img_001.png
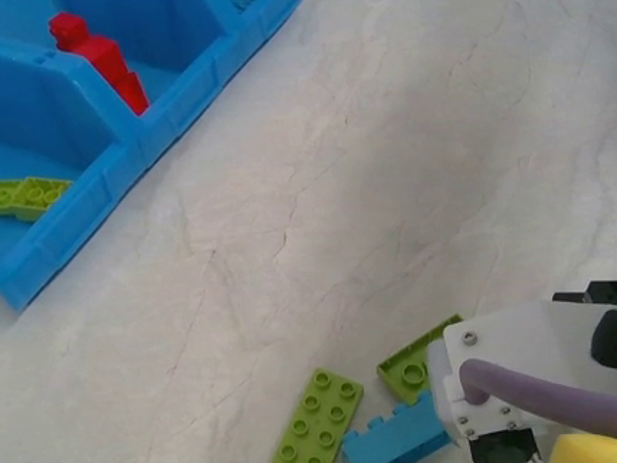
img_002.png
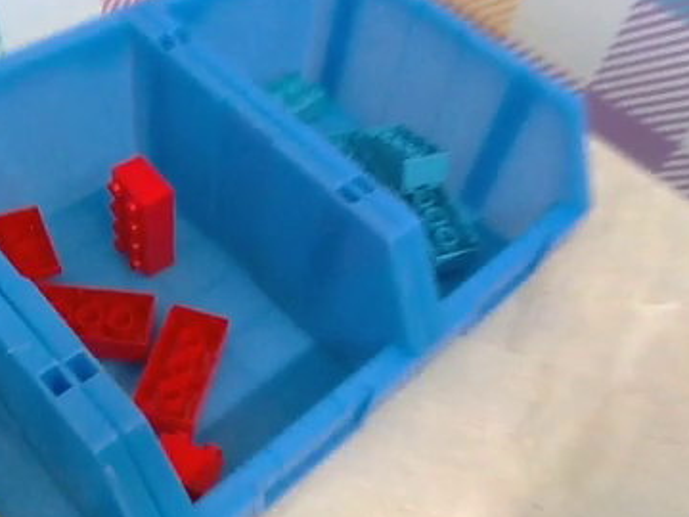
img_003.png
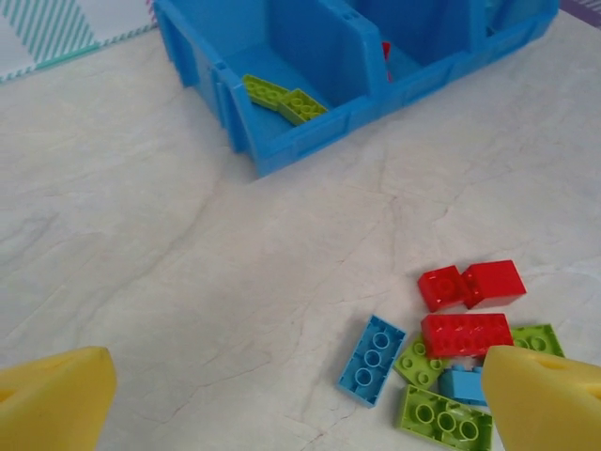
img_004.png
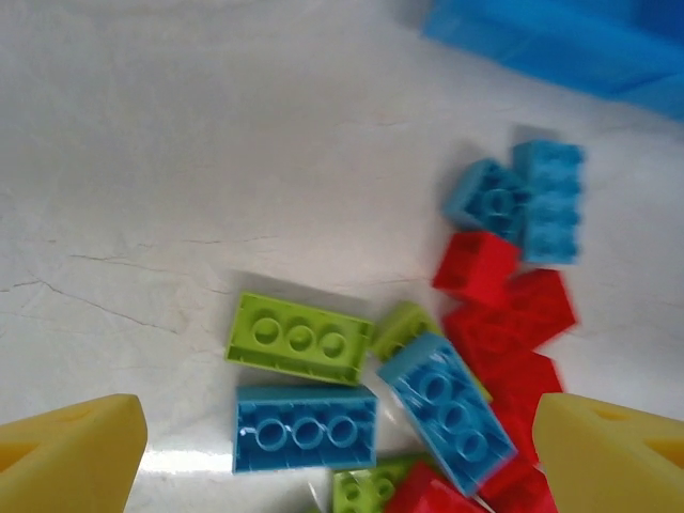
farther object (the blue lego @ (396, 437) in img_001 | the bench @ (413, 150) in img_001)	The bench
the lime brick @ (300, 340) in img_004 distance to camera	19.6 centimeters
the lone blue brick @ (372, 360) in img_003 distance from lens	29.0 centimeters
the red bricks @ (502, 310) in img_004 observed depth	20.9 centimeters
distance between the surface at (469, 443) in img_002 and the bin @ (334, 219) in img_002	14.6 centimeters
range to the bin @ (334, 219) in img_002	35.6 centimeters
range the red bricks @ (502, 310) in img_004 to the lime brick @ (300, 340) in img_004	10.2 centimeters
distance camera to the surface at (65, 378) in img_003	7.5 centimeters
